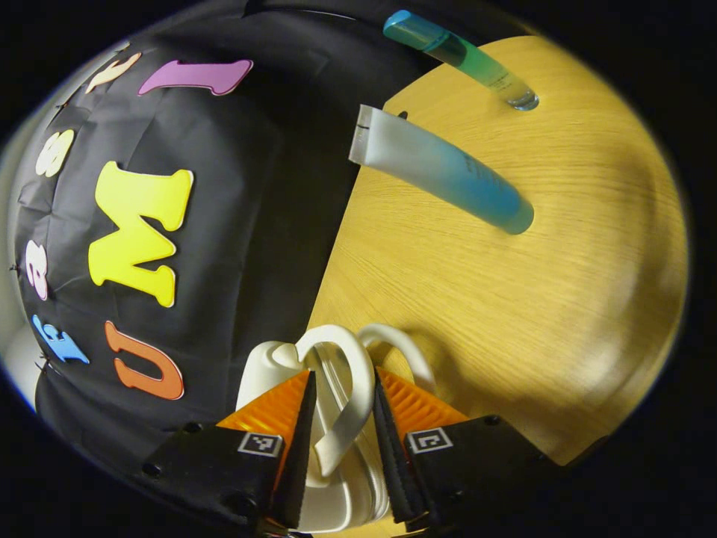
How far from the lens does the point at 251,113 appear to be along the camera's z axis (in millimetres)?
365

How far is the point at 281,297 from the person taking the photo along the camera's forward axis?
1.649 feet

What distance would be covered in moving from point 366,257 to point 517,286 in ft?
0.827

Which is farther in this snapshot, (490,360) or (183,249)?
(183,249)

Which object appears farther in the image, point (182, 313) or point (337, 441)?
point (182, 313)

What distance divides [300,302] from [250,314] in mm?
121

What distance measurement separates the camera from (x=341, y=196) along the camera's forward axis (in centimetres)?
49.2

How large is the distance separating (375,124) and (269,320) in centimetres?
51.4

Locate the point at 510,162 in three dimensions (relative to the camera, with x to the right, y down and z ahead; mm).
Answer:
(139, -109, 161)

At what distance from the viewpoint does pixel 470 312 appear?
170 mm

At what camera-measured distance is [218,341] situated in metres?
0.479

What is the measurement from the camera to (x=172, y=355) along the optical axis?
1.481ft

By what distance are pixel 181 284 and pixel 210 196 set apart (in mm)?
232

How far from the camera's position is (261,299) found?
0.489m

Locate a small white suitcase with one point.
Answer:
[267, 364]

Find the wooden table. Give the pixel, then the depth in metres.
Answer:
[539,298], 0.122 metres

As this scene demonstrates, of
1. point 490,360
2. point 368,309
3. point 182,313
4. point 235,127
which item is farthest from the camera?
point 182,313

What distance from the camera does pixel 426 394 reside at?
0.328ft

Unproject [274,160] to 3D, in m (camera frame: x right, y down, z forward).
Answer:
(-0.169, -0.255, 0.417)

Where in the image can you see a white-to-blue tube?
(442,175)

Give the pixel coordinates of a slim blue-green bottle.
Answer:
[465, 55]
